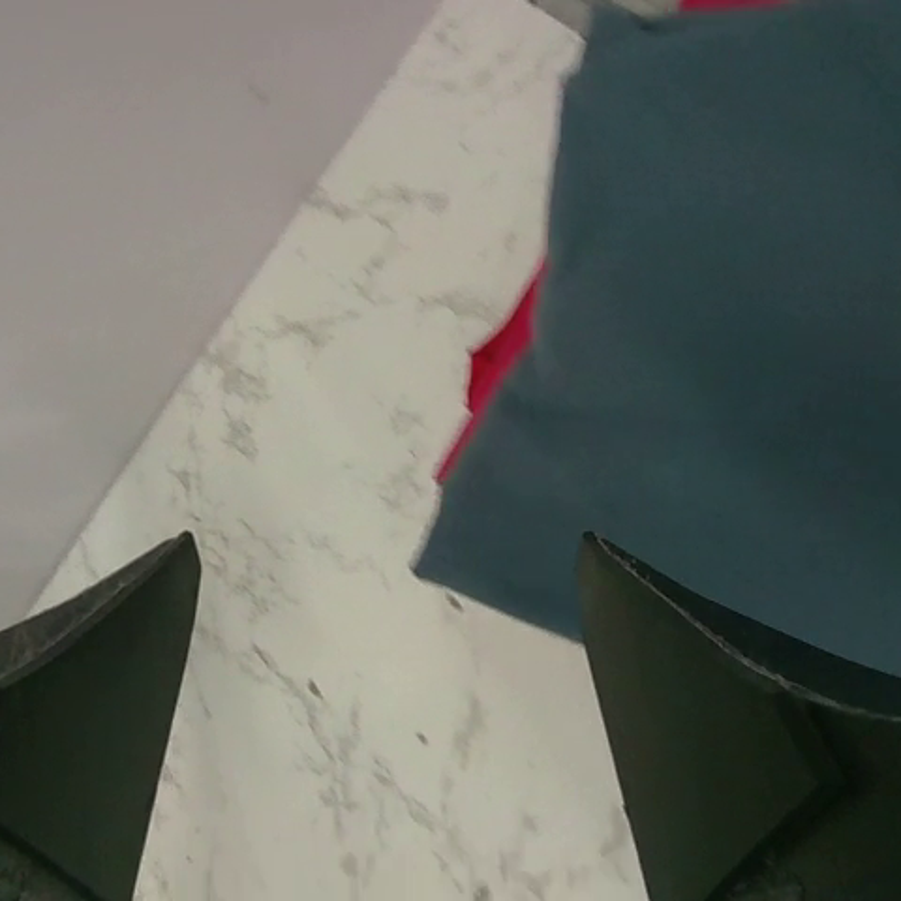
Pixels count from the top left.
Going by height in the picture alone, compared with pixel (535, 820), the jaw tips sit higher.
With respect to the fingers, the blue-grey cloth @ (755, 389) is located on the right.
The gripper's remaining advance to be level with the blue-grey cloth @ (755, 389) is 8 centimetres.
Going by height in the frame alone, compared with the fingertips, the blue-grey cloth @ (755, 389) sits higher.
